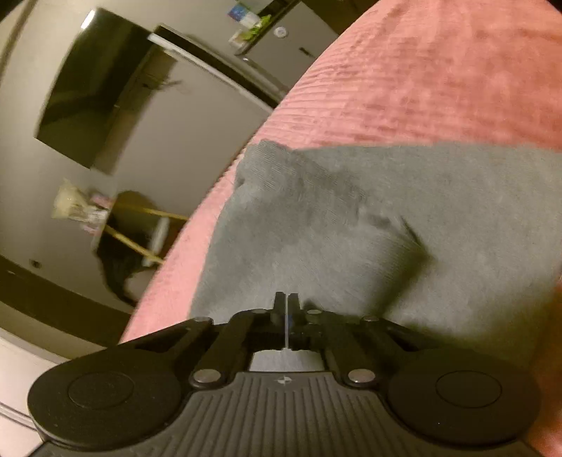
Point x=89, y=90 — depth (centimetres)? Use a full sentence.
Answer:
From where the picture was taken, point x=89, y=90 is about 106.5 cm away.
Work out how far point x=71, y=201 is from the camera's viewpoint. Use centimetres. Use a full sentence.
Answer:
The camera sees point x=71, y=201 at a depth of 128.5 cm.
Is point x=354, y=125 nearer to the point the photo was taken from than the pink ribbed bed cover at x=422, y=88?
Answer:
no
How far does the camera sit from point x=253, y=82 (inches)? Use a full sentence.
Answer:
Looking through the camera, point x=253, y=82 is about 46.7 in away.
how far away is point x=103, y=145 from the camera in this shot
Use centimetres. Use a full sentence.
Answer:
Point x=103, y=145 is at a depth of 136.9 cm.
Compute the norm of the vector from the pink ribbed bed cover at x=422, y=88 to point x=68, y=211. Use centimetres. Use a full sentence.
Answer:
Going straight from the pink ribbed bed cover at x=422, y=88 to point x=68, y=211 covers 188.5 cm.
